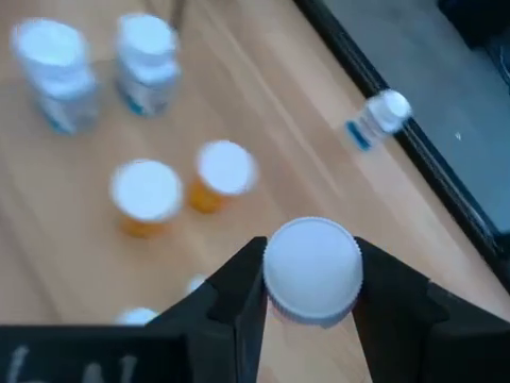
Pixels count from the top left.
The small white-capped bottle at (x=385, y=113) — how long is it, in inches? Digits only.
3.3
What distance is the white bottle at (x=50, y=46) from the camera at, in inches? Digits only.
9.2
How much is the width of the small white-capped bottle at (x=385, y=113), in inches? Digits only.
2.2
